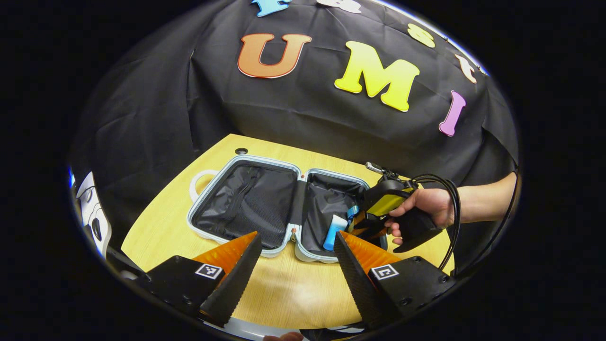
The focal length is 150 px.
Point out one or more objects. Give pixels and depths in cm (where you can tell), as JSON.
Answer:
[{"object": "suitcase", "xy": [246, 164], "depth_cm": 44.6}, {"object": "tube", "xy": [334, 232]}, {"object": "table", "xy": [284, 288]}, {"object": "black cable", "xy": [457, 213]}]

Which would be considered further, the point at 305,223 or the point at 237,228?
the point at 305,223

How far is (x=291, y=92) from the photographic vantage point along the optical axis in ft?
1.727

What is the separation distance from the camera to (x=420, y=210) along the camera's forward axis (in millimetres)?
182

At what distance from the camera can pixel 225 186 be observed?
354 millimetres

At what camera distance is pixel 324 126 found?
1.974 feet

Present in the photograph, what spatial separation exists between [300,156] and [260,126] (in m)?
0.245

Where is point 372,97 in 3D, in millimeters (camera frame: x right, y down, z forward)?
(281, -342, 486)

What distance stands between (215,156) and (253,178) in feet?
0.814

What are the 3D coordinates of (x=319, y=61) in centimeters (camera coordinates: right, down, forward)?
(6.5, -48.8, 42.7)

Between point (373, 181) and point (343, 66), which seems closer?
point (343, 66)

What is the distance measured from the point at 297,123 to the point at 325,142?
15.9 cm

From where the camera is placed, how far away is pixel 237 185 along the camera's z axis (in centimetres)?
36.8

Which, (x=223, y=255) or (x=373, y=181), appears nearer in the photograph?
(x=223, y=255)

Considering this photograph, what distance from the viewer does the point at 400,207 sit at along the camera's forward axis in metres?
0.209

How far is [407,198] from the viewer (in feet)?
0.654

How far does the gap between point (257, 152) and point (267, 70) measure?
15.92 inches

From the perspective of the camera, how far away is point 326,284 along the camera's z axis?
0.238 meters
